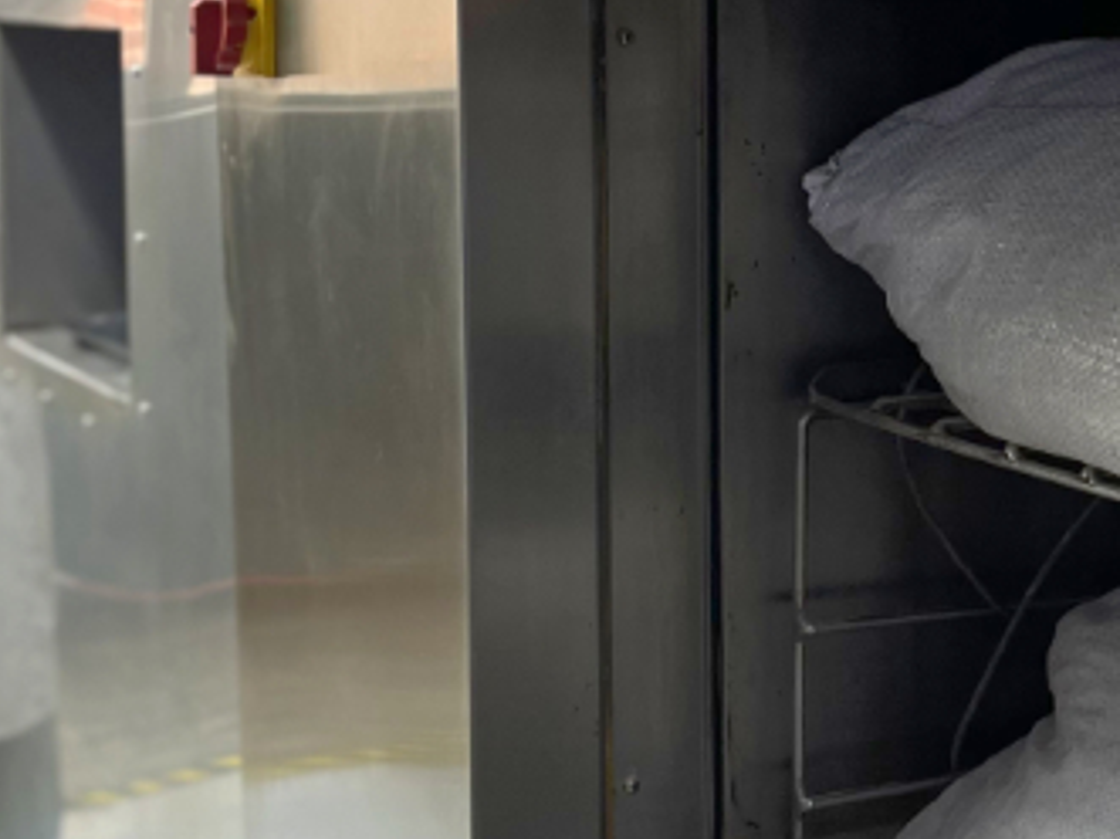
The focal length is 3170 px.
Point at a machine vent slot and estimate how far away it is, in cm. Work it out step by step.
Position in the image: (62, 187)
Opposite edges: (52, 28), (72, 350)
Apparent size = √((72 − 52)² + (350 − 28)²) = 323 px
Real size ≈ 40.0 cm
Distance = focal length × real size ÷ apparent size = 3170 × 40.0 ÷ 323 = 392.6 cm
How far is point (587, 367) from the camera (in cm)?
290.9
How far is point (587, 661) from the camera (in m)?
2.939
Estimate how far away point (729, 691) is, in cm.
300.0
